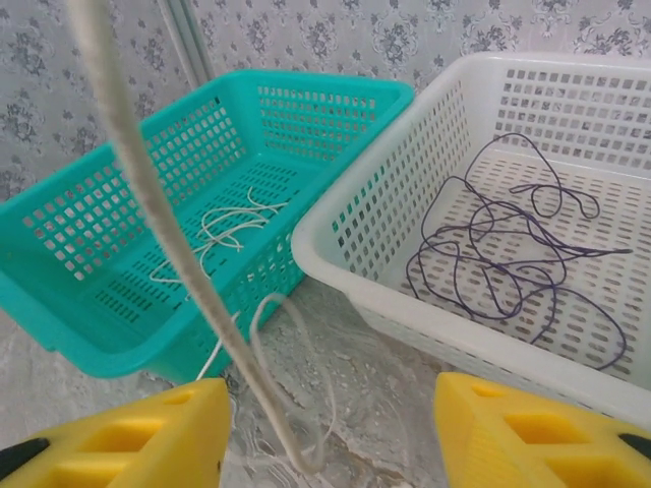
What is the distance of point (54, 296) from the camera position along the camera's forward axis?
321mm

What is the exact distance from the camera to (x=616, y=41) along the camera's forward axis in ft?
1.262

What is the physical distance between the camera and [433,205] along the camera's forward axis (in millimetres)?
395

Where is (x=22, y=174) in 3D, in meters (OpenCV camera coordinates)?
(-0.410, -0.095, 0.530)

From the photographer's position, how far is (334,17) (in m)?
0.524

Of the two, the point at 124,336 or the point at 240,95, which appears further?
the point at 240,95

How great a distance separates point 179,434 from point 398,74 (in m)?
0.543

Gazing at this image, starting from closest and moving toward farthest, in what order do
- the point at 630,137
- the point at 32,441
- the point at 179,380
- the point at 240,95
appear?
the point at 32,441
the point at 179,380
the point at 630,137
the point at 240,95

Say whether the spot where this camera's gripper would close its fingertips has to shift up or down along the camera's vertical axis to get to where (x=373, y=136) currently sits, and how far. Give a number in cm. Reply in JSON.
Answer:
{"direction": "up", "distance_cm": 12.2}

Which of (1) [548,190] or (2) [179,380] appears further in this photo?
(1) [548,190]

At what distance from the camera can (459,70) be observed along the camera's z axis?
0.405m

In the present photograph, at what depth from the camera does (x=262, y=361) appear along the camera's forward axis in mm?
314

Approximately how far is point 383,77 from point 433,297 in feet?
1.133

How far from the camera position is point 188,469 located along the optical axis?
0.070 meters

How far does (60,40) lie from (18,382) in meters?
0.443

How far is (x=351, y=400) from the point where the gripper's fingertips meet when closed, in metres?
0.206

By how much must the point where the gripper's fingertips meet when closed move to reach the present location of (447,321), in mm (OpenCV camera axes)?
(59, 3, 104)

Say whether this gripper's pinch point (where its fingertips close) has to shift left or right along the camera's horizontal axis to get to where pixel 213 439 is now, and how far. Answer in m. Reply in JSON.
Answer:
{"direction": "left", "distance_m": 0.025}

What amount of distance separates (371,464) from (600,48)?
44.1cm

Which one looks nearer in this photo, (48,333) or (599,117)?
(48,333)

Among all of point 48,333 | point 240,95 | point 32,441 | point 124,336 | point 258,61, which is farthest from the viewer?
point 258,61

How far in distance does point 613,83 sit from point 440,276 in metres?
0.249

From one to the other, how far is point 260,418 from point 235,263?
0.122m

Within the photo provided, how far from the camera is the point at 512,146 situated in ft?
1.458

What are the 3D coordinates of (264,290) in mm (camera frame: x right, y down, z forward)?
(-47, 35, 303)

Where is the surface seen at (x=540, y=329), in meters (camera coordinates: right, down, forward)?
(0.159, 0.064, 0.293)

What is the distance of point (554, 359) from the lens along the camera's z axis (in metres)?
0.176
